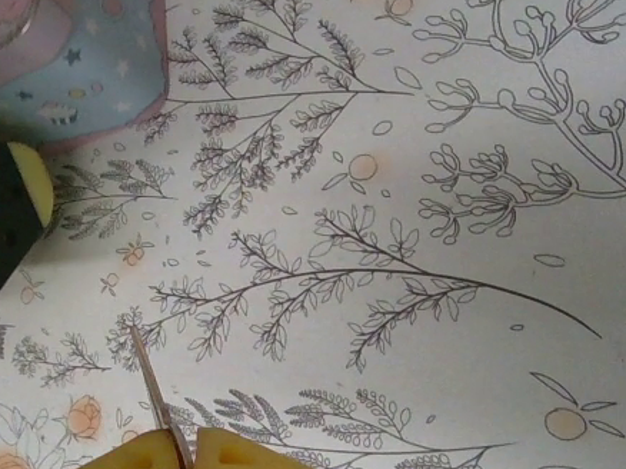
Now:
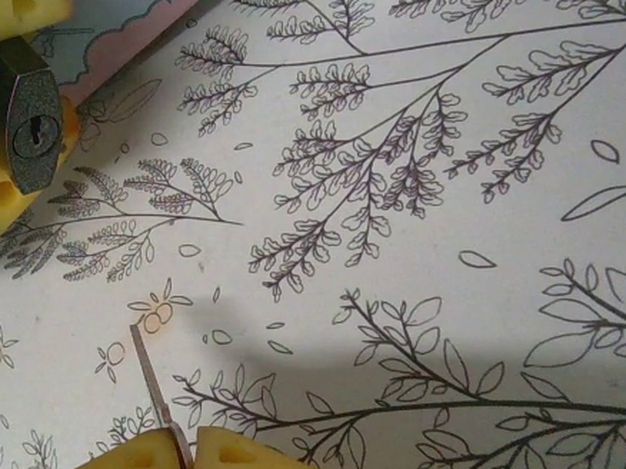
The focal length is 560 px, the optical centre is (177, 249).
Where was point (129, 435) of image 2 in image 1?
[128, 322]
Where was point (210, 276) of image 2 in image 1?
[163, 230]
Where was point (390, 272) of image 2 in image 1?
[253, 219]
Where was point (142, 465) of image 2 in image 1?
on the gripper
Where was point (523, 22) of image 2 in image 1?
[307, 87]
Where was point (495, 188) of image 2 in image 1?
[296, 175]
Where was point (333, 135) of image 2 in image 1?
[221, 146]
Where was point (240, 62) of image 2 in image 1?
[165, 97]
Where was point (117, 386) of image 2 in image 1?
[117, 298]
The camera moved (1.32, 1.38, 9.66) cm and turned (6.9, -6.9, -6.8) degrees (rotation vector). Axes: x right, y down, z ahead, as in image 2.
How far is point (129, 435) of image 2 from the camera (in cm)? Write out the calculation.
In image 1: (128, 322)
Lens distortion: small
Without the rotation = (128, 322) rotated by (-6.9, 6.9, 6.8) degrees = (183, 389)
Shift in x = 183 - 129 = 54 px
Pixels from centre = 183 - 177 = 6 px
Depth = (focal length × move right - pixels from centre × move ahead) / shift = (560 × 1.32 - 6 × 9.66) / 54 = (739.2 - 57.96) / 54 = 681.24 / 54 = 12.6 cm
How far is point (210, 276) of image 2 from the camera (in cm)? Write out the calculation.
In image 1: (163, 230)
Lens distortion: small
Without the rotation = (163, 230) rotated by (-6.9, 6.9, 6.8) degrees = (229, 300)
Shift in y = 300 - 276 = 24 px
Pixels from centre = 300 - 249 = 51 px
Depth = (focal length × move down - pixels from centre × move ahead) / shift = (560 × 1.38 - 51 × 9.66) / 24 = (772.8 - 492.66) / 24 = 280.14 / 24 = 11.7 cm
